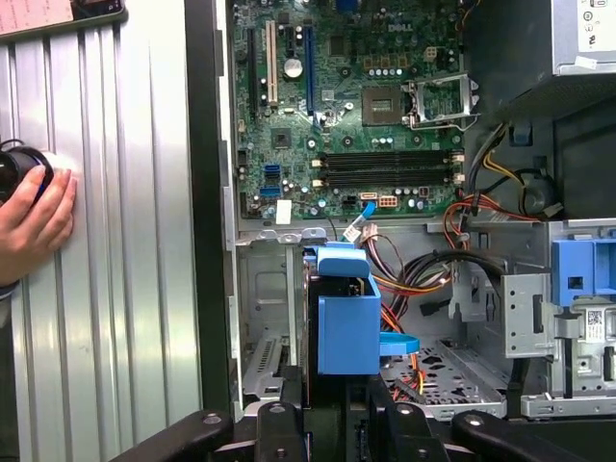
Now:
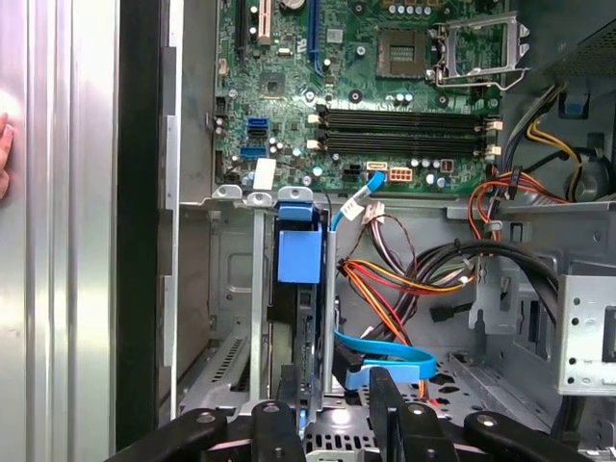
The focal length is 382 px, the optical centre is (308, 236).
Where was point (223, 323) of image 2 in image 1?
[254, 330]
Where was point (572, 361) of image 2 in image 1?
[513, 334]
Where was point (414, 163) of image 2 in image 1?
[397, 191]
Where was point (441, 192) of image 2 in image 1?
[421, 212]
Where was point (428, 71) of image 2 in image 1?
[404, 118]
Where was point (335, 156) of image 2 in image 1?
[335, 190]
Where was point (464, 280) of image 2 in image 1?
[443, 281]
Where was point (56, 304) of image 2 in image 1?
[116, 324]
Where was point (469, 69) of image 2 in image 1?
[435, 114]
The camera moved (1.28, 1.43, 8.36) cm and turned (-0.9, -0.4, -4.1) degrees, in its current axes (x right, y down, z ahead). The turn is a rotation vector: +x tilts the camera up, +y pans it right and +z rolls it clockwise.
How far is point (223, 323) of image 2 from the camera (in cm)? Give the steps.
In image 1: (254, 330)
Lens distortion: small
With the camera's turn undone = (254, 330) rotated by (0.9, 0.4, 4.1) degrees = (251, 320)
Shift in x = 251 - 223 = 28 px
Pixels from centre = 251 - 308 = -57 px
Depth = (focal length · move right - pixels from centre · move ahead) / shift = (382 · 1.28 - (-57) · 8.36) / 28 = (488.96 - (-476.52)) / 28 = 965.48 / 28 = 34.5 cm
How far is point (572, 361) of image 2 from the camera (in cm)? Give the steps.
In image 1: (513, 334)
Lens distortion: small
With the camera's turn undone = (513, 334) rotated by (0.9, 0.4, 4.1) degrees = (508, 342)
Shift in x = 508 - 572 = -64 px
Pixels from centre = 508 - 308 = 200 px
Depth = (focal length · move right - pixels from centre · move ahead) / shift = (382 · 1.28 - 200 · 8.36) / (-64) = (488.96 - 1672) / (-64) = -1183.04 / (-64) = 18.5 cm
